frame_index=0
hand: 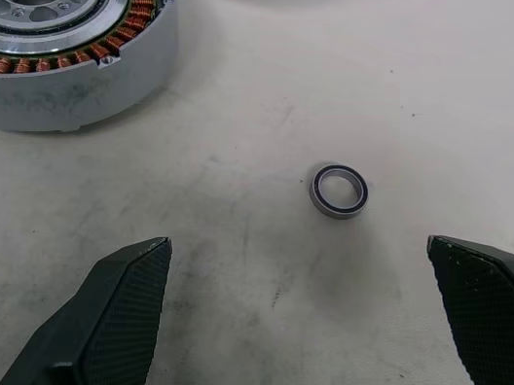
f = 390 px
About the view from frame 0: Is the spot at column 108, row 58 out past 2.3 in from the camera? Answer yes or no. Yes.
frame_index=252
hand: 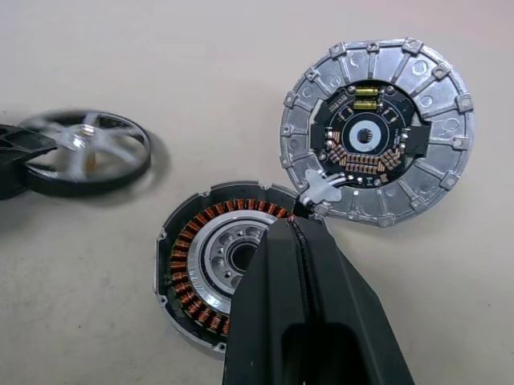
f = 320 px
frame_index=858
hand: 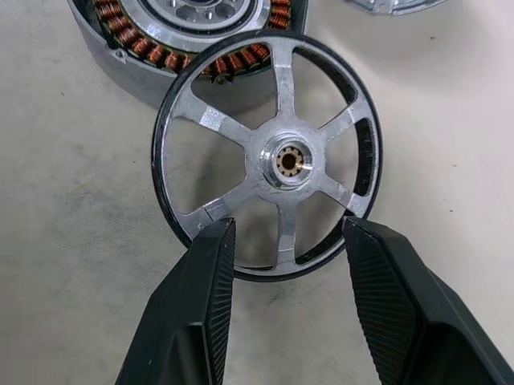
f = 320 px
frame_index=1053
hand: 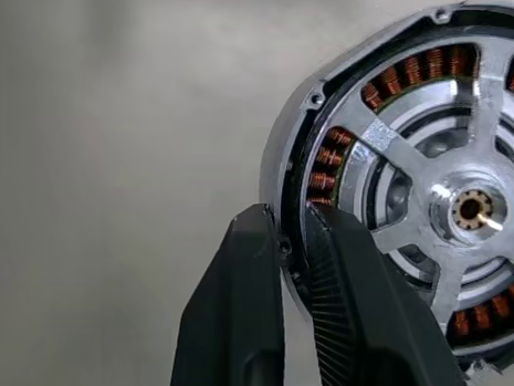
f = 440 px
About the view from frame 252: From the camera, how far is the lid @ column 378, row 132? About 6.2 in.
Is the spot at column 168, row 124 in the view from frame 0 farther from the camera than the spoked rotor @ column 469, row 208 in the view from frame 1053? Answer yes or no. Yes.
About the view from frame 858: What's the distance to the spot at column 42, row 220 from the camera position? About 4.4 in.
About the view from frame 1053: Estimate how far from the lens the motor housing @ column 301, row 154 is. About 4.1 in.
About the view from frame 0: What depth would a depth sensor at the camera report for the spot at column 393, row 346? About 4.4 in.
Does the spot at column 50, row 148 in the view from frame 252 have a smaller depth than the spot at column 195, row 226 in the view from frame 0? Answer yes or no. No.
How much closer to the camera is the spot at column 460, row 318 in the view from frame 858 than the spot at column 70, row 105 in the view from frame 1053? 3.2 in.
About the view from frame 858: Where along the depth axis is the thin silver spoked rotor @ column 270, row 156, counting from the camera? About 3.7 in.
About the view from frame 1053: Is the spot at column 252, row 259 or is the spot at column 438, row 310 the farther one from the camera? The spot at column 438, row 310.
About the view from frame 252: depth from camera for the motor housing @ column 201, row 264 About 6.2 in.
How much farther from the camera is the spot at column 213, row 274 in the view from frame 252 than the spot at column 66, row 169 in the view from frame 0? 1.3 in.
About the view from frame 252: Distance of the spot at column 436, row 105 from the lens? About 5.5 in.
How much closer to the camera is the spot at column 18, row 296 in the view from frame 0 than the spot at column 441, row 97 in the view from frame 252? 1.4 in.
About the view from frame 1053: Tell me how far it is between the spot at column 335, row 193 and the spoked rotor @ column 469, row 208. About 1.2 in.
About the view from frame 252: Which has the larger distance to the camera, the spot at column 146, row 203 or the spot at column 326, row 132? The spot at column 146, row 203.
